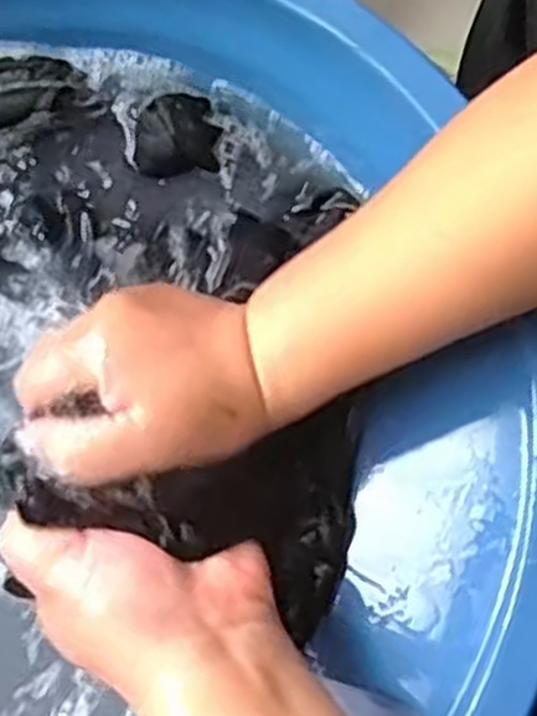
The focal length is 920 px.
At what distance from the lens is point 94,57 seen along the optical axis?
503mm

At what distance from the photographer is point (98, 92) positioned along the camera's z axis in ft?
1.65

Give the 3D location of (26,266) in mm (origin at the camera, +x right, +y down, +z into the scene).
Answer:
(-124, -48, 486)

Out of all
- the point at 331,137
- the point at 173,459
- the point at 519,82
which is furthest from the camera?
the point at 331,137

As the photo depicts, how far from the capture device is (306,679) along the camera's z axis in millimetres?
341

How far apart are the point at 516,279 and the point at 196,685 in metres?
0.18

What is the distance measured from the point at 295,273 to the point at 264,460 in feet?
0.28

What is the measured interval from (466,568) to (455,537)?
0.01m

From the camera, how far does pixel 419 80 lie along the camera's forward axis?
1.360 ft

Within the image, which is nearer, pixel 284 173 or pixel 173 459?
pixel 173 459

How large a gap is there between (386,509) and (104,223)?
21.3 cm

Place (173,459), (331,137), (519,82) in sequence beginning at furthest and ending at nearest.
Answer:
(331,137)
(173,459)
(519,82)

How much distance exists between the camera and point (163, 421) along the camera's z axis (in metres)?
0.35

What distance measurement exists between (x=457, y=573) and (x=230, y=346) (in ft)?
0.42

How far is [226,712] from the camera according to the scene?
0.32 metres

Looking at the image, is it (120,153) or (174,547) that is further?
(120,153)

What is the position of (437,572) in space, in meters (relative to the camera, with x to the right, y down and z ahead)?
(0.069, 0.086, 0.383)

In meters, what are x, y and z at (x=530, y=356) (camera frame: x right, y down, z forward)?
(0.109, -0.001, 0.379)

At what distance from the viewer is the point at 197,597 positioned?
0.35 meters

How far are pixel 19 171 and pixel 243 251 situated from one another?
141mm

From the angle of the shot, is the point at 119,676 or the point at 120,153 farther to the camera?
the point at 120,153

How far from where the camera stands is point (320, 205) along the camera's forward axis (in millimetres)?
483

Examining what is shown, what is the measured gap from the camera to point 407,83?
0.42 m
